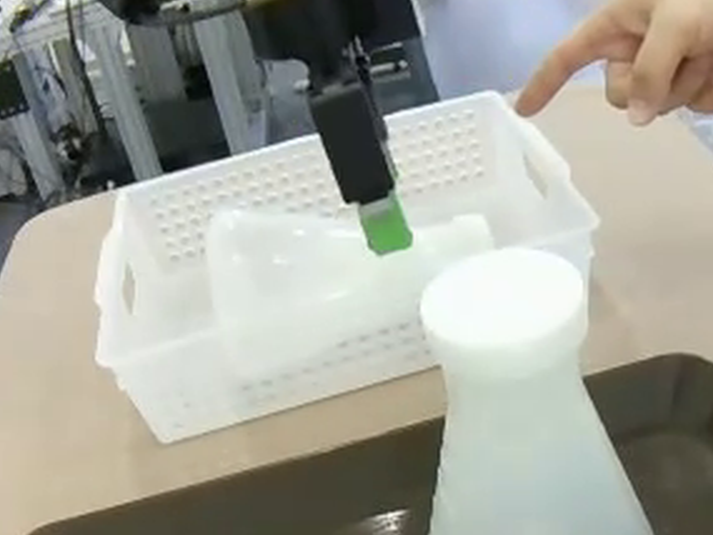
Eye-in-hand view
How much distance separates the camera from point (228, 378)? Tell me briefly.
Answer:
499 mm, roughly.
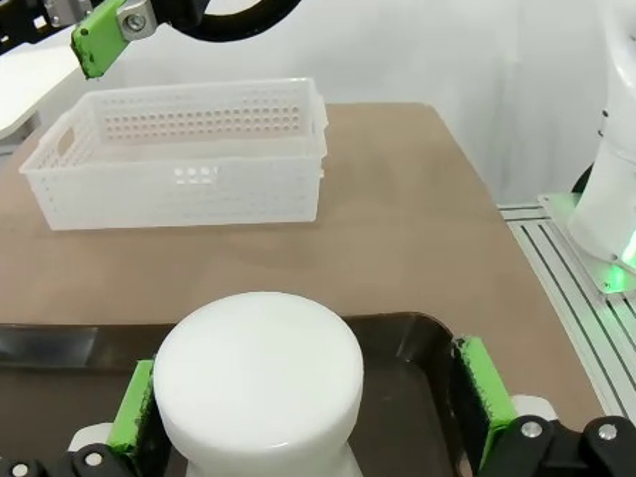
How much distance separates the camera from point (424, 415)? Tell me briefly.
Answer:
301 mm, roughly.
